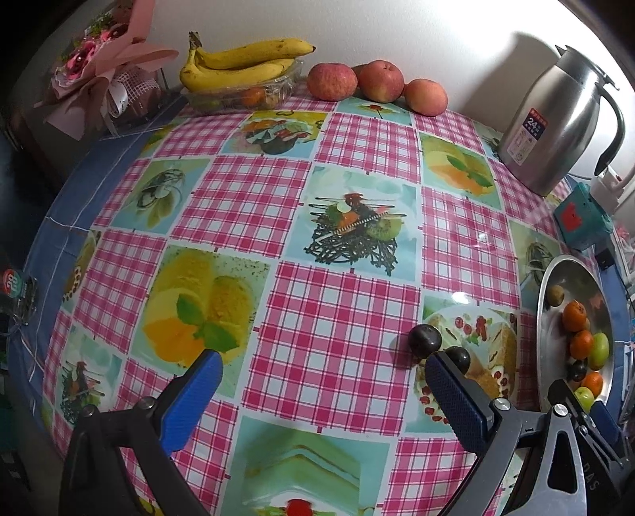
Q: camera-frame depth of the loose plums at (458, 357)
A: 15 centimetres
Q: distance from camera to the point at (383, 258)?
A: 20 centimetres
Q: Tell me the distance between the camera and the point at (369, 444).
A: 15 centimetres
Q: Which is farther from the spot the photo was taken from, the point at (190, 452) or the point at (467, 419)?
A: the point at (190, 452)
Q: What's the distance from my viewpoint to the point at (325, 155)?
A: 25 centimetres
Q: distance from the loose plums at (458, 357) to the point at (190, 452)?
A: 22 centimetres
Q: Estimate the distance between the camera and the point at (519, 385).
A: 16 centimetres
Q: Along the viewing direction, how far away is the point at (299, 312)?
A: 18 centimetres
